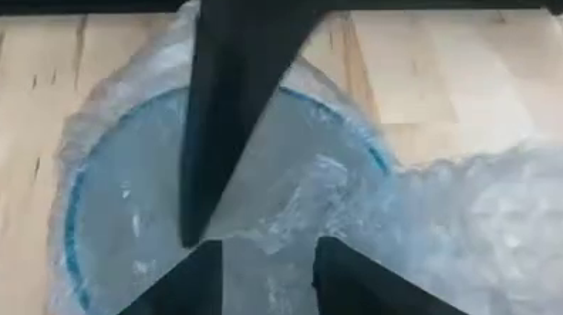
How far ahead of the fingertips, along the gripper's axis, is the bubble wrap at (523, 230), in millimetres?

112 mm.

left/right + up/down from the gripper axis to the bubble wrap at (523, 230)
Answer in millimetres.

Right by 140 mm, down by 51 mm.

